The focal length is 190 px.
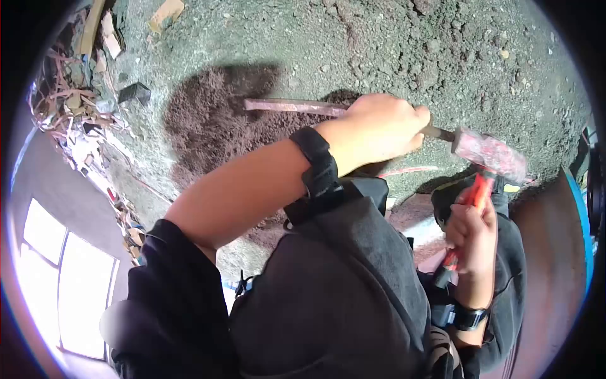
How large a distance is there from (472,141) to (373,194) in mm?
170

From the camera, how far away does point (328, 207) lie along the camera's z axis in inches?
8.33

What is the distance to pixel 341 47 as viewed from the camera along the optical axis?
20.8cm

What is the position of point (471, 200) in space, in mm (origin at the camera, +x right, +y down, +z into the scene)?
(196, 10, 171)

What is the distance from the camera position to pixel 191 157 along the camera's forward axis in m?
0.415

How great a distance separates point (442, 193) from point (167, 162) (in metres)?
0.730

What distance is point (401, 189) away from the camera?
1.537 ft

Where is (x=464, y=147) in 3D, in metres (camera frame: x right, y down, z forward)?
(0.171, -0.048, 0.155)

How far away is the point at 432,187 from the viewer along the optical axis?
0.420 meters

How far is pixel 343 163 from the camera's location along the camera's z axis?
177 mm

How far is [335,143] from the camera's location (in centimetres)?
16.7

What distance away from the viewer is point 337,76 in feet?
0.787

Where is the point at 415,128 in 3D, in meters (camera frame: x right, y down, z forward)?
(0.118, -0.070, 0.179)

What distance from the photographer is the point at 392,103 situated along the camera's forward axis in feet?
0.571
